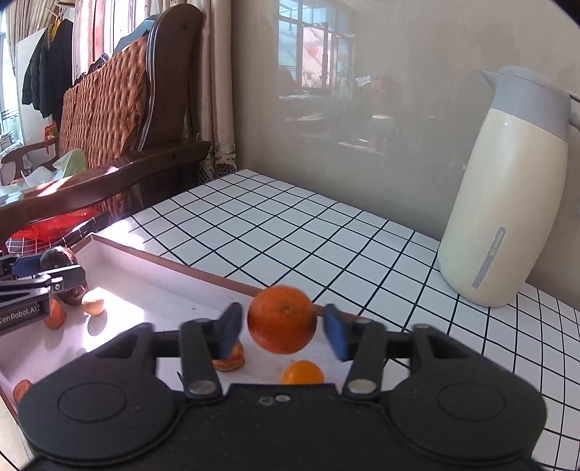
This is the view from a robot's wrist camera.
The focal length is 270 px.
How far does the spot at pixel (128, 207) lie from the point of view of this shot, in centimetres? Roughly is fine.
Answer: 53 cm
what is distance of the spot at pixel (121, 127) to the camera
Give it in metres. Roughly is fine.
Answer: 0.49 m
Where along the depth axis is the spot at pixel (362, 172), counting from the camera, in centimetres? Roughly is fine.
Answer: 44 cm
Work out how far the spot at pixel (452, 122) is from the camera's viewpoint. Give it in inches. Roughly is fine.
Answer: 12 in
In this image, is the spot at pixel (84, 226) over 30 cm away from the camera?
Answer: yes
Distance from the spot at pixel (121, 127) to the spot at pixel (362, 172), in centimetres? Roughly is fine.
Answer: 52 cm
